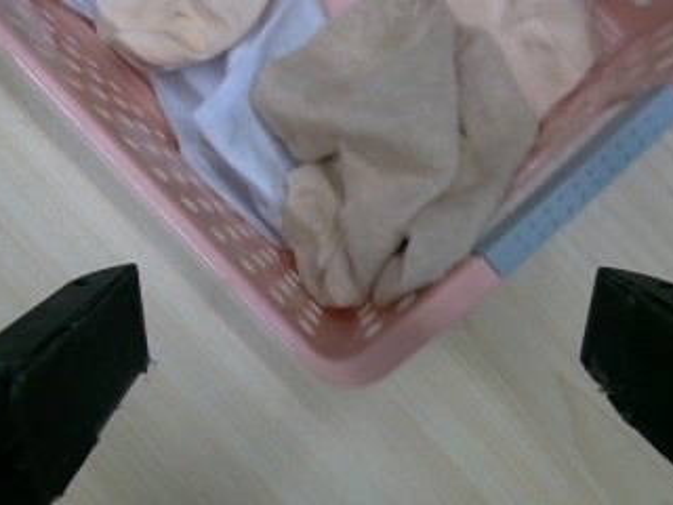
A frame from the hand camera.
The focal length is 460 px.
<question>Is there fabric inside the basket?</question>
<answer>Yes, there is.</answer>
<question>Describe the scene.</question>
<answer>A pink plastic basket with a grey-blue strip on one side sits on a pale wood-grain surface. Inside it are soft fabric items that look like socks, in tan, beige and pale bluish white. Two black gripper fingers show at the left and right edges.</answer>
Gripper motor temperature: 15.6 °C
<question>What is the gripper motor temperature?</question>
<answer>15.6 °C</answer>
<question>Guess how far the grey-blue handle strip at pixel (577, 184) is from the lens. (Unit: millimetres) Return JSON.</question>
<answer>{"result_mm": 146}</answer>
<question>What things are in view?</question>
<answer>A basket holding socks or similar soft fabric items, a light wood-look surface, and two black gripper fingers.</answer>
